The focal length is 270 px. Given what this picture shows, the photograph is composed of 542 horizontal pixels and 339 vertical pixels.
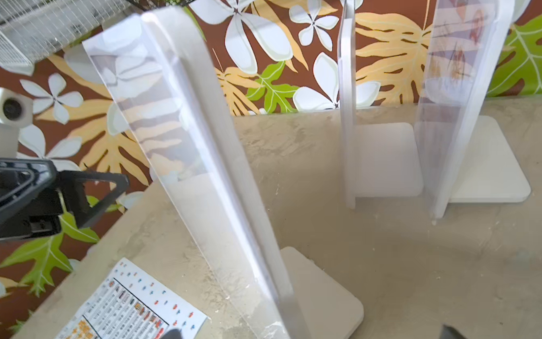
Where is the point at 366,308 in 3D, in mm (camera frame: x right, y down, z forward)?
(106, 143, 277)

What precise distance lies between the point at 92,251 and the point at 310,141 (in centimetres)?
55.2

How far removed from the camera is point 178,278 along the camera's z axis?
1.528ft

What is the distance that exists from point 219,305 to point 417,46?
487mm

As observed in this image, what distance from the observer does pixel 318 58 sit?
0.562 meters

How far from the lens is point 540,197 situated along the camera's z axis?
0.844 ft

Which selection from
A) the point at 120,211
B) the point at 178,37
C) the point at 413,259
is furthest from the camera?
the point at 120,211

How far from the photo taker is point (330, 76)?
22.60 inches

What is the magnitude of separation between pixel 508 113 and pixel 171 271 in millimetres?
580

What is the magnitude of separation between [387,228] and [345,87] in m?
0.179

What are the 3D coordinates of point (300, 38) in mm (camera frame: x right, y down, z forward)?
(63, -243, 554)

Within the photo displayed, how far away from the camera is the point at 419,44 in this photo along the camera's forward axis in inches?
16.91

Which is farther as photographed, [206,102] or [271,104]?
[271,104]

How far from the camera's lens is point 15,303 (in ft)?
2.111

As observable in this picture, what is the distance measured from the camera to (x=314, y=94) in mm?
631

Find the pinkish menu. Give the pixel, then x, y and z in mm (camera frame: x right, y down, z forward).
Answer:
(454,56), at (170, -97, 236)

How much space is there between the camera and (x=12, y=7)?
0.613 metres
